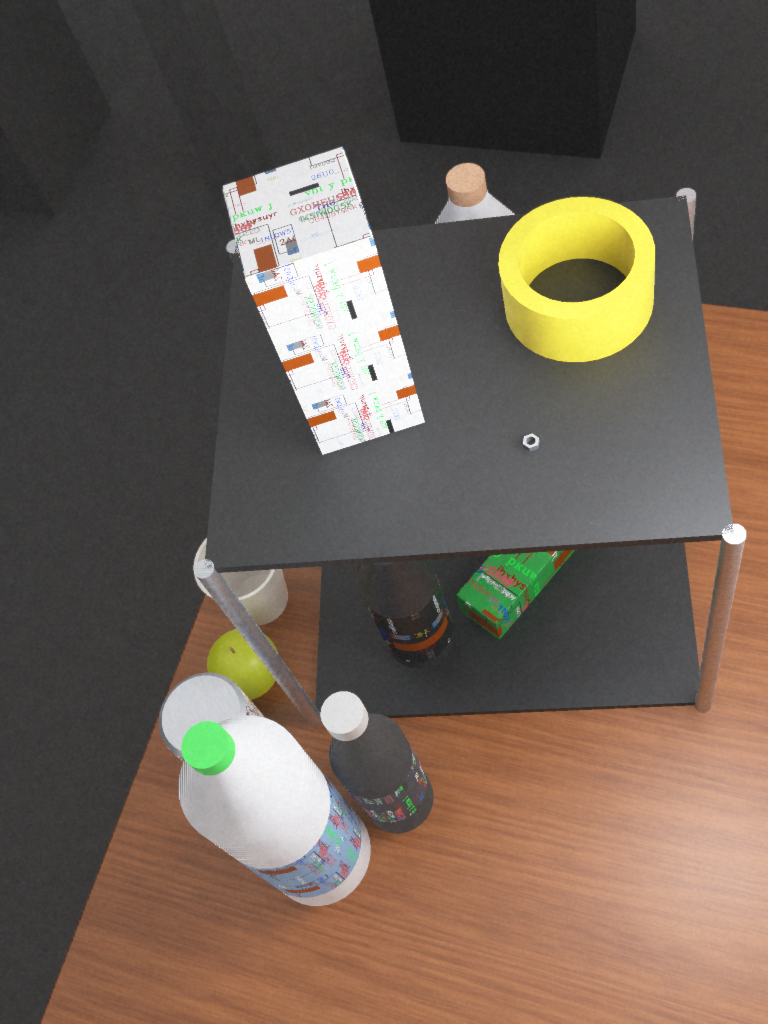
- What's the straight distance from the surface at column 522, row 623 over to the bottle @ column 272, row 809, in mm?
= 358
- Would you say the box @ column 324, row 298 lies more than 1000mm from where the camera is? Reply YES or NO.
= NO
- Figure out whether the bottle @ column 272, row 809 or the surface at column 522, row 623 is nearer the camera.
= bottle @ column 272, row 809
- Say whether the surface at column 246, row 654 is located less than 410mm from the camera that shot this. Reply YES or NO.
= NO
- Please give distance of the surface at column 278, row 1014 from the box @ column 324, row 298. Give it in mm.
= 592
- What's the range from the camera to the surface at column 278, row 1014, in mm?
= 929
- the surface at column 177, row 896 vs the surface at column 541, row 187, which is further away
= surface at column 541, row 187
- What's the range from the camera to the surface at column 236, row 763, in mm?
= 728
